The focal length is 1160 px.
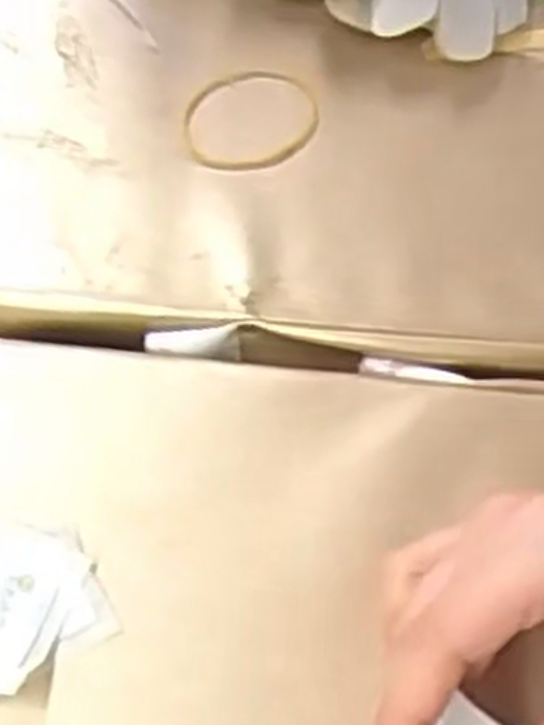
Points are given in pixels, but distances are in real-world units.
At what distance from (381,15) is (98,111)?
109 millimetres

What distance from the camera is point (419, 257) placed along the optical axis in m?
0.41

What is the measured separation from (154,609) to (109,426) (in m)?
0.07

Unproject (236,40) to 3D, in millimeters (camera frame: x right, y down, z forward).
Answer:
(-14, -124, 452)

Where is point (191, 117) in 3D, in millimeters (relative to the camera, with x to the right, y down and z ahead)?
(-30, -90, 428)

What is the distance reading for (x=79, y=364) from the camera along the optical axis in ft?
1.29

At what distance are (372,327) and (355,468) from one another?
53 millimetres

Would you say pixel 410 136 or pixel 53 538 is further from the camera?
pixel 410 136

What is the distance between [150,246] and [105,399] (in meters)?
0.06

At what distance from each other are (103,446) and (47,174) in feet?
0.35

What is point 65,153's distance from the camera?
1.387 feet

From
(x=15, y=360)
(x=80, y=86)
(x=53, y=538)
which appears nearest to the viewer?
(x=53, y=538)

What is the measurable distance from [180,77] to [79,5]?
54mm

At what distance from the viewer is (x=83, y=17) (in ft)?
1.50

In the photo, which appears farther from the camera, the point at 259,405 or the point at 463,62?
the point at 463,62

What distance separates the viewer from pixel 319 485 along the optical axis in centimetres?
36.6

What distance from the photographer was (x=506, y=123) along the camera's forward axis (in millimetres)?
439

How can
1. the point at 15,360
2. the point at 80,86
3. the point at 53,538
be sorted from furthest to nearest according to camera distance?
the point at 80,86
the point at 15,360
the point at 53,538

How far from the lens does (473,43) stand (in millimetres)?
432

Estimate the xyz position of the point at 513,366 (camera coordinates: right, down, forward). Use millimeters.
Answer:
(80, 1, 393)

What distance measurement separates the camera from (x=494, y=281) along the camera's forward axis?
1.331 ft

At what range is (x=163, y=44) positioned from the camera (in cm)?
45.0

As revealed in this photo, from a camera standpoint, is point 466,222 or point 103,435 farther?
point 466,222
